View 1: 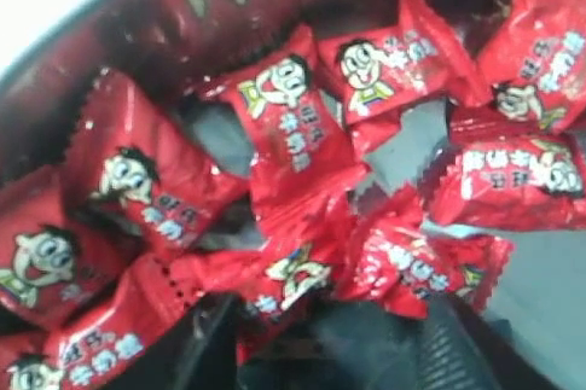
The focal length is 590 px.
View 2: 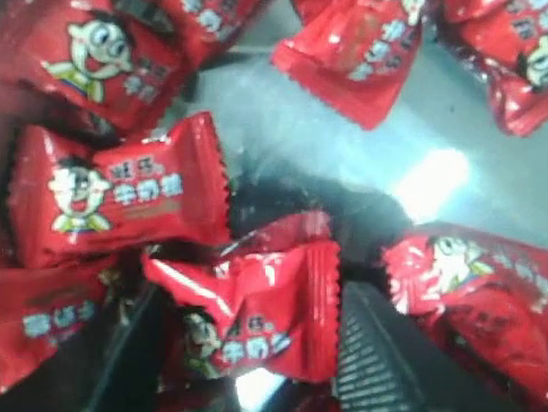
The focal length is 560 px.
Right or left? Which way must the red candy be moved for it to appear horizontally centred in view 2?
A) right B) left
A
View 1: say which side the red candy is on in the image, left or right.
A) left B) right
B
